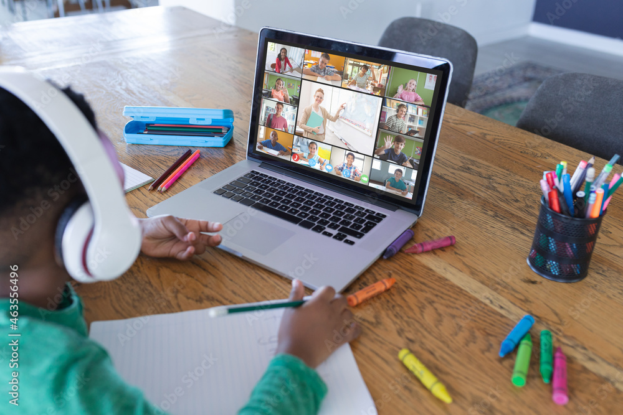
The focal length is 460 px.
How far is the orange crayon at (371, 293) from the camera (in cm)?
69.5
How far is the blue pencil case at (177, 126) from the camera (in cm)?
111.8
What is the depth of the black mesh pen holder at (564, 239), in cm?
70.6
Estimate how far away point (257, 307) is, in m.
0.59
